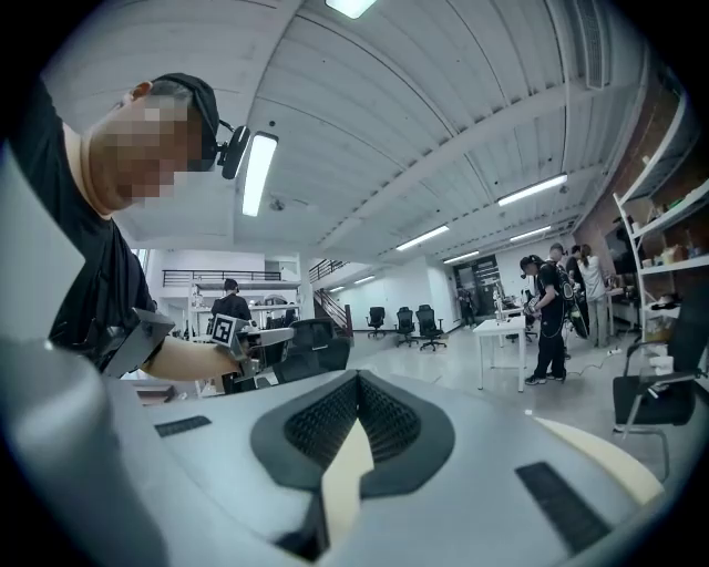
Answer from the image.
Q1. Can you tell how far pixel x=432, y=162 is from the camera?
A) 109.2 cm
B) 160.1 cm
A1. B

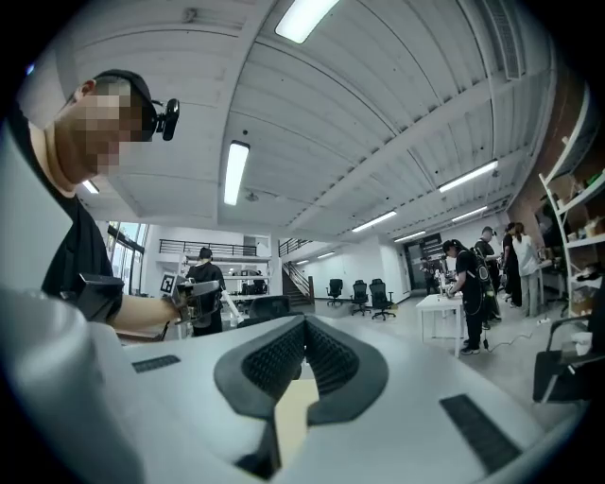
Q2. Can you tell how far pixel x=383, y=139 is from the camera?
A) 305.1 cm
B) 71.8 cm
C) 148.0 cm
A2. C

